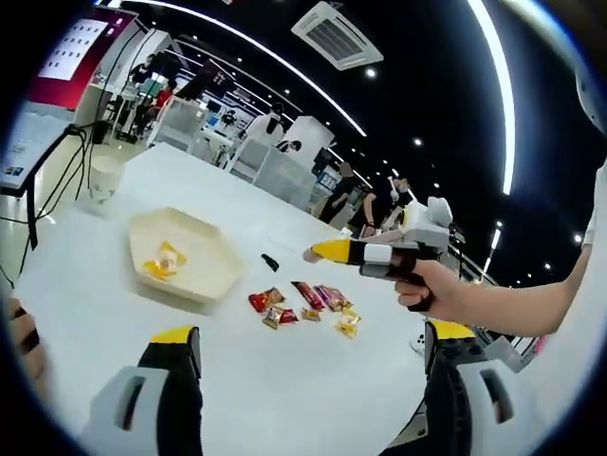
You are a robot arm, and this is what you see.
**Question:** Give the depth of pixel (213,90) relative to the camera. Report lengths in cm. Roughly is fine.
**Answer:** I'd say 193 cm.

**Question:** Camera-to-pixel (332,95) range? Report lengths in cm. Roughly is fine.
**Answer:** 359 cm from the camera.

**Question:** Report the depth value at pixel (250,253). Report lengths in cm. Roughly is fine.
**Answer:** It's about 45 cm away.

**Question:** Say how far pixel (211,106) is from pixel (213,90). Report lengths in cm. Roughly is fine.
**Answer:** Looks like 349 cm.

